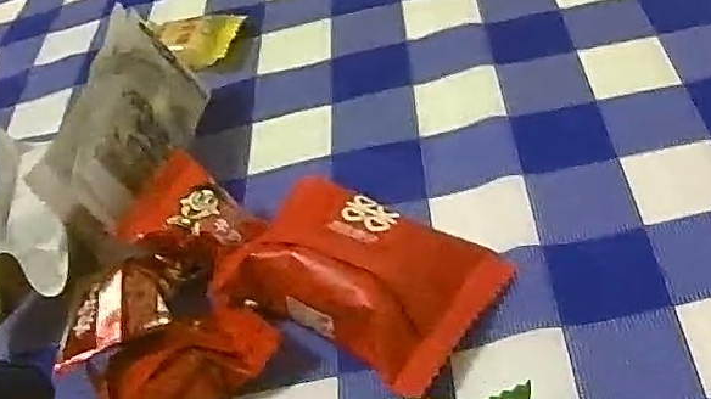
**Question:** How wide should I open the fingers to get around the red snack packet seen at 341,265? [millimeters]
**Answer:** 34 millimeters.

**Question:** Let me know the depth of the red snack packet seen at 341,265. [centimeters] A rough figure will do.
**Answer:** 21 centimeters.

